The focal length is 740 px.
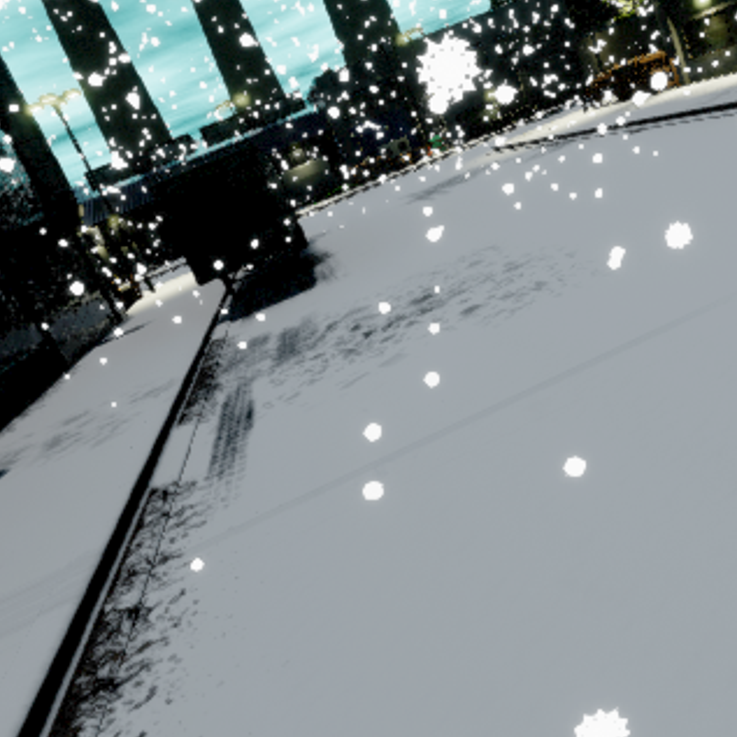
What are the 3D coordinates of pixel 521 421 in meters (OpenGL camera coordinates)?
(1.42, -0.48, -6.66)

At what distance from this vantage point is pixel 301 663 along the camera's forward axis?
15.7ft

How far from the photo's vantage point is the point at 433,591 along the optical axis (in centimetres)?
486

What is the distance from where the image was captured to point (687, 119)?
2122 centimetres

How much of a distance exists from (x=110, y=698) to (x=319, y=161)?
247ft

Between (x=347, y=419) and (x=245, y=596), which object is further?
(x=347, y=419)

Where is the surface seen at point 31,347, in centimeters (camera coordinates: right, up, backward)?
(-880, 60, -2117)

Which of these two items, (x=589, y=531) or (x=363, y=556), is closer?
(x=589, y=531)

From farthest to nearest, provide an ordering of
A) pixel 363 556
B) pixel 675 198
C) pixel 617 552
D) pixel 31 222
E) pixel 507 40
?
pixel 507 40 > pixel 31 222 > pixel 675 198 > pixel 363 556 > pixel 617 552

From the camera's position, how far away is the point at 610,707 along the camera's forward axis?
3373 millimetres

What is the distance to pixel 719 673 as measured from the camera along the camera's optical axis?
324 cm

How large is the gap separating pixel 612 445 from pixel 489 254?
9546mm

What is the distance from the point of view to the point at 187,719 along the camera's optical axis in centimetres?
480

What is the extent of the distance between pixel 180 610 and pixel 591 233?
943 centimetres

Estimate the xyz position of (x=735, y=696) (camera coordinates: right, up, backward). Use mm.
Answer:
(1611, -1429, -3100)

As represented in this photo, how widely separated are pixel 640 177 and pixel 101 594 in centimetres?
1366

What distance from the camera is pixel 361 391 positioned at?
964cm

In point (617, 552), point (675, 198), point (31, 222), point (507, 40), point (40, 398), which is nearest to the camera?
point (617, 552)

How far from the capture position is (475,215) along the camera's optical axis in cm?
2081

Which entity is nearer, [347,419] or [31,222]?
[347,419]

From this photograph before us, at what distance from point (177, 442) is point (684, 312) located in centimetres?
692

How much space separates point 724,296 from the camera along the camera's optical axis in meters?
7.37

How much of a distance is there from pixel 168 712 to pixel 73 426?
32.5ft
